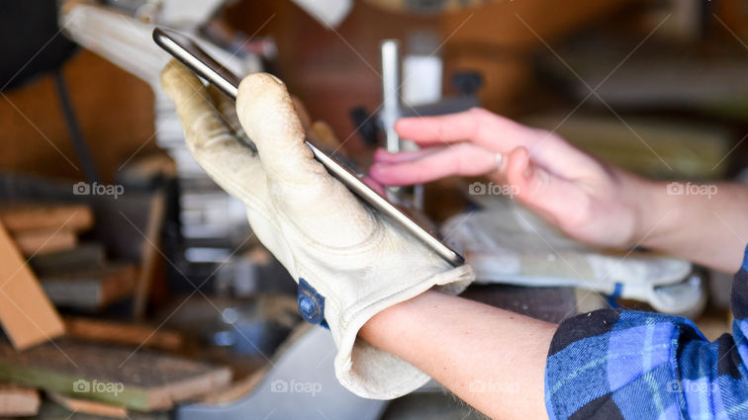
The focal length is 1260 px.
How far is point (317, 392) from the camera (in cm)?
85.4
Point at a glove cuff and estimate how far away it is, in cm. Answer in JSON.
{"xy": [381, 363], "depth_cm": 73.6}
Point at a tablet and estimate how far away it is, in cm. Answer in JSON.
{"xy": [325, 158], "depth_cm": 69.9}
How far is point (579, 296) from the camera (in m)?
0.86
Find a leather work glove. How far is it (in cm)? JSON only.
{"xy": [313, 223], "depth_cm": 69.9}
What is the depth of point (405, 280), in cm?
71.3
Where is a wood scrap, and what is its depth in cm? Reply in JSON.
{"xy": [149, 254], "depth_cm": 116.4}
